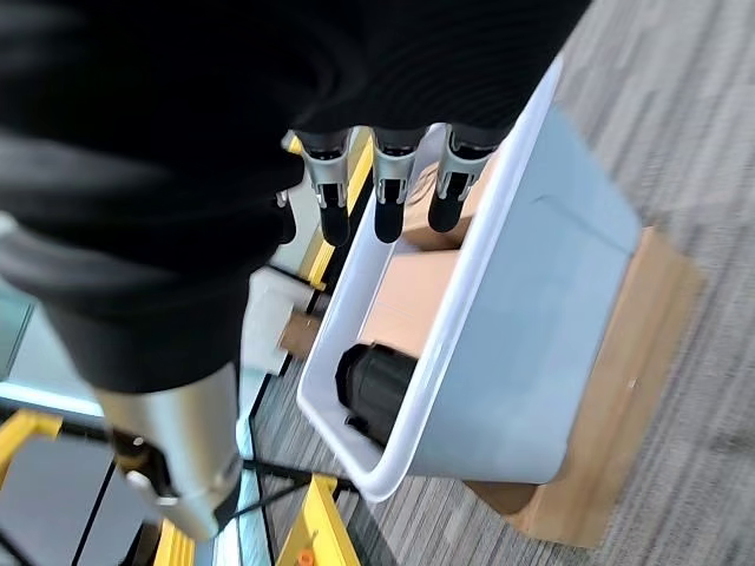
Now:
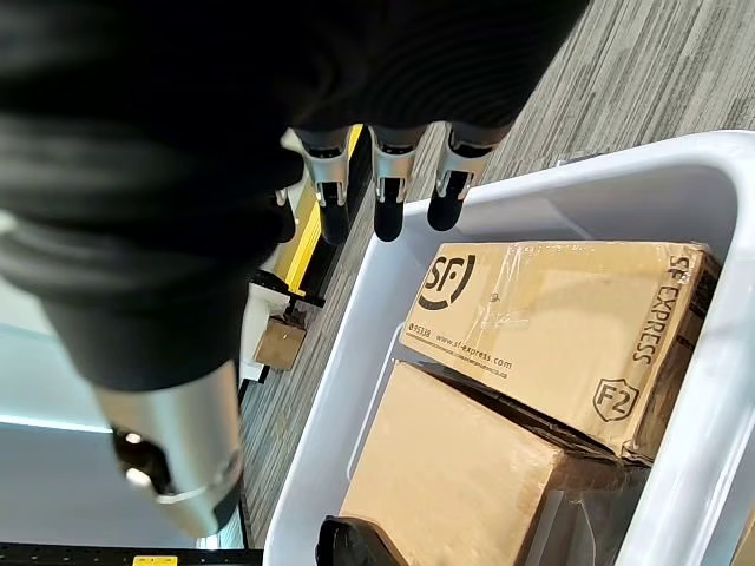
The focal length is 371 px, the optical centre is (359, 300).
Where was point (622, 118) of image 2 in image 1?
[569, 95]
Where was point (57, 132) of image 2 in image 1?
on the gripper
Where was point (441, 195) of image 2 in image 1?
on the gripper
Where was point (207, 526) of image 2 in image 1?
on the gripper
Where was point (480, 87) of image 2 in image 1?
on the gripper
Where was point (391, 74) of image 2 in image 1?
on the gripper
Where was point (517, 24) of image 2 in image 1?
on the gripper
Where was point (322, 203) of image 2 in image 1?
on the gripper
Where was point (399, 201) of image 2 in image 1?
on the gripper
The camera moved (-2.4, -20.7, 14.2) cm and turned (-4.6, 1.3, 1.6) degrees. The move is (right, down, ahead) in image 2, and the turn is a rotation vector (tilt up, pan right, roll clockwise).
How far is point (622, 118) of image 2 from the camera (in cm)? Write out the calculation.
Match in image 1: (569, 95)
Lens distortion: small
With the camera's turn undone = (569, 95) rotated by (4.6, -1.3, -1.6) degrees = (562, 51)
Shift in y = 51 - 118 = -67 px
Pixels from centre = 51 - 300 = -249 px
Depth = (focal length * move down - pixels from centre * move ahead) / shift = (371 * (-20.7) - (-249) * 14.2) / (-67) = (-7679.7 - (-3535.8)) / (-67) = -4143.9 / (-67) = 61.8 cm
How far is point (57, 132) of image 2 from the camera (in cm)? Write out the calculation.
Match in image 1: it moves with the camera, so can't triangulate
Depth by eye ≈ 4.3 cm
